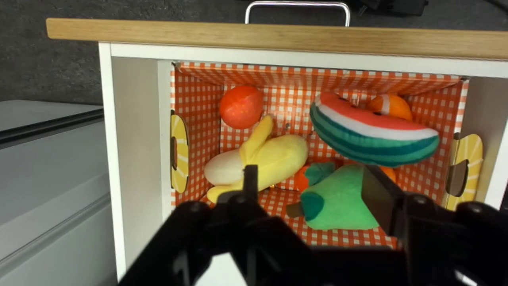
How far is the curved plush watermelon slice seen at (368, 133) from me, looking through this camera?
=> 26.4 cm
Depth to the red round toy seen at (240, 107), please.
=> 32.7 cm
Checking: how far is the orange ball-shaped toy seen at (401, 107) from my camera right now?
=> 30.4 cm
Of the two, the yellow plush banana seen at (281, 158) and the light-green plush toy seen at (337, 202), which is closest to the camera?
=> The light-green plush toy
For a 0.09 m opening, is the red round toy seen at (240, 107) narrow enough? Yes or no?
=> Yes
